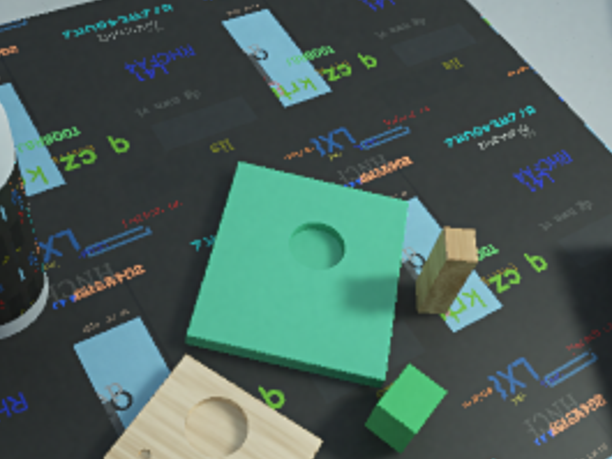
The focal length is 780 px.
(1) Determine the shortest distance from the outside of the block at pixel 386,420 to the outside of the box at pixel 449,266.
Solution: About 58 mm.
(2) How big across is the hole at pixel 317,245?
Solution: About 39 mm.
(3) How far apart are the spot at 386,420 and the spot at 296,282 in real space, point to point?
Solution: About 111 mm.
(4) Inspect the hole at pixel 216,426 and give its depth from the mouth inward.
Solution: About 7 mm.
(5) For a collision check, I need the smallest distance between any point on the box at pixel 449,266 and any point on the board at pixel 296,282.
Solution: About 14 mm.
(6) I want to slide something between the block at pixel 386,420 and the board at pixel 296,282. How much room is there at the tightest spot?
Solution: About 6 mm.
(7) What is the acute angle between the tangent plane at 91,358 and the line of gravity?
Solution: About 90°.
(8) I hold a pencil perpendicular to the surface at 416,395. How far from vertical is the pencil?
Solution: About 0°.
